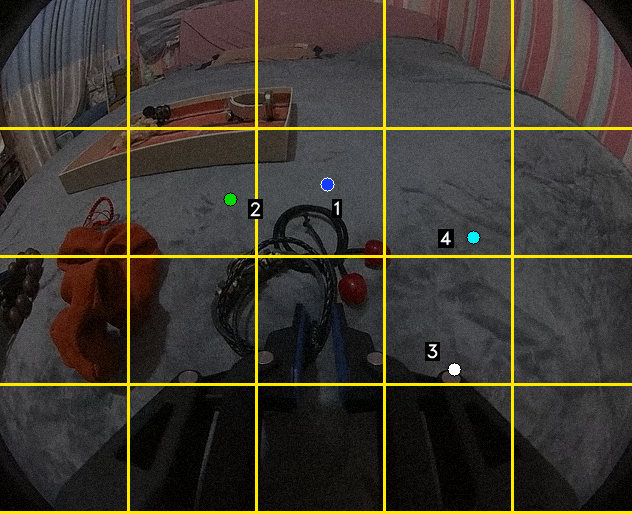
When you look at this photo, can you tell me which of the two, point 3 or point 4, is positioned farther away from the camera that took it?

Point 4

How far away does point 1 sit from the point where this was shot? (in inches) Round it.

8 inches

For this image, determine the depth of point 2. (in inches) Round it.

7 inches

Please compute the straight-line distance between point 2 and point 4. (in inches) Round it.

8 inches

